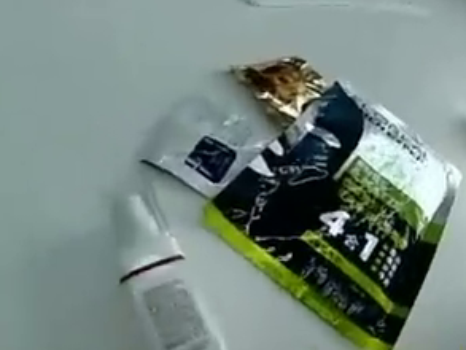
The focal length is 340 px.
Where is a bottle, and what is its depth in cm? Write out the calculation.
Position in the image: (177, 323)
Edges: (150, 345), (211, 317)
Apparent size = sqrt((211 - 150)^2 + (345 - 317)^2) = 67 px
Physical size ≈ 2.5 cm
Distance from the camera = focal length * physical size / apparent size = 340 * 2.5 / 67 = 12.7 cm
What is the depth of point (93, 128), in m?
0.184
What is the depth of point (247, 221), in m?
0.167
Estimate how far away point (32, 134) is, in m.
0.178
